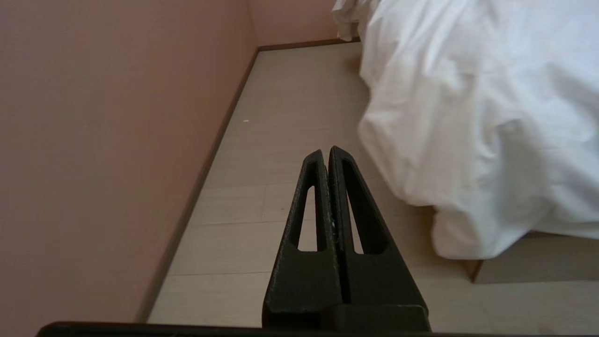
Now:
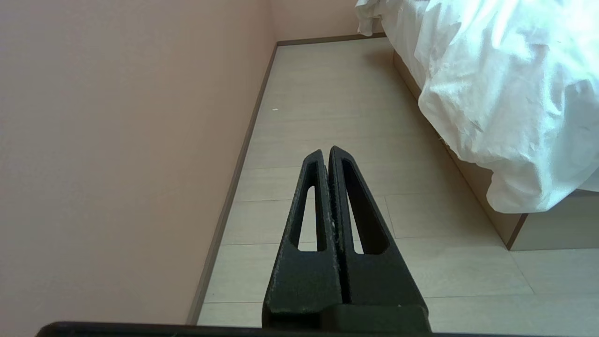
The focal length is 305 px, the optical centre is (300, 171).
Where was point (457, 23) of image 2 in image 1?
[395, 42]
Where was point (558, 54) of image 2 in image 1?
[487, 87]
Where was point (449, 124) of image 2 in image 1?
[385, 158]
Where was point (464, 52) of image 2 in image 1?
[399, 76]
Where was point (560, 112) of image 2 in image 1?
[493, 155]
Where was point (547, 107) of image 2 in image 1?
[478, 149]
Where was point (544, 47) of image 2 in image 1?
[473, 77]
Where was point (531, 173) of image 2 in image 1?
[466, 222]
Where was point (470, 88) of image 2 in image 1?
[402, 119]
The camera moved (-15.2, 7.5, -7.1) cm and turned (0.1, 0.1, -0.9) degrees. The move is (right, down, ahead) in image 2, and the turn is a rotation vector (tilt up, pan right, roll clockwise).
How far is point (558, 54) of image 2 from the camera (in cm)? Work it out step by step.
Match in image 1: (487, 87)
Lens distortion: small
Corrected for the turn = (487, 87) rotated by (-0.1, -0.1, 0.9) degrees = (487, 91)
Disparity in x = 487 - 558 = -71 px
Pixels from centre = 487 - 300 = 187 px
Depth = (focal length × move right - pixels from centre × move ahead) / disparity = (305 × (-15.2) - 187 × (-7.1)) / (-71) = (-4636 - (-1327.7)) / (-71) = -3308.3 / (-71) = 46.6 cm
